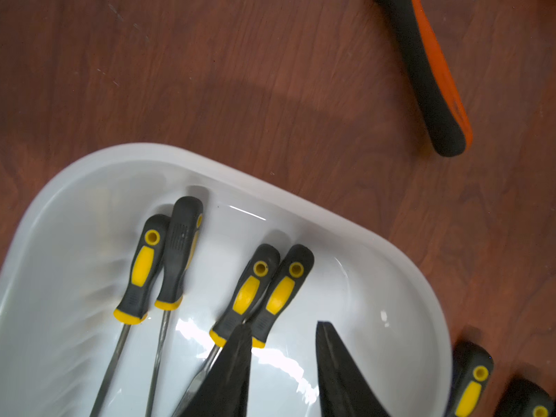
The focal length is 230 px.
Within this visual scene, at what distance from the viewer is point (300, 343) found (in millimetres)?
150

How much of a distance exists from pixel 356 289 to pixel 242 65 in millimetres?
149

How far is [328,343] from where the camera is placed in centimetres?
8.0

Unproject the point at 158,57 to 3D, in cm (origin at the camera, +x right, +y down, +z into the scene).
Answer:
(-7.3, -8.6, 14.5)

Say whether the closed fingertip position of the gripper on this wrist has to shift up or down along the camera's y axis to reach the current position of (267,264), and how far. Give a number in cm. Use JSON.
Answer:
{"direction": "up", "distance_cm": 2.0}

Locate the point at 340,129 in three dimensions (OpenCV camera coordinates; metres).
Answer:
(0.039, -0.046, 0.145)

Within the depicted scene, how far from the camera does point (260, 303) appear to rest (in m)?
0.135

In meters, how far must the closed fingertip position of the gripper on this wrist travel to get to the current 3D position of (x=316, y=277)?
0.057

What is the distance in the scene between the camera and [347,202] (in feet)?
0.480

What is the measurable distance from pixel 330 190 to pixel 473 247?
0.099 m

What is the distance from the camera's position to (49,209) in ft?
0.317

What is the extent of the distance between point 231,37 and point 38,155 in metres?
0.135

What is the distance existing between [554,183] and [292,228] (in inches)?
6.75

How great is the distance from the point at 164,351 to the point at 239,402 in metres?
0.093

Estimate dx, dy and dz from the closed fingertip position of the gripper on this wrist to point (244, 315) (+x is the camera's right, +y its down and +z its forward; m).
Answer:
(-0.024, 0.007, 0.040)

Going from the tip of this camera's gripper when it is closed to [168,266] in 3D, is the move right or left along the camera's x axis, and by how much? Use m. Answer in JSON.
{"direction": "left", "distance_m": 0.065}

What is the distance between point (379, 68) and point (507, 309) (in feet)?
0.549

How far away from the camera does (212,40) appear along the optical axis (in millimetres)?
144

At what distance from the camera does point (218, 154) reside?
14.7cm

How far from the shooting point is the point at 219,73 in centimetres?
14.5

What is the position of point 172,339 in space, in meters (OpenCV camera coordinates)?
(-0.066, 0.076, 0.150)

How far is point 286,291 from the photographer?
0.431 feet
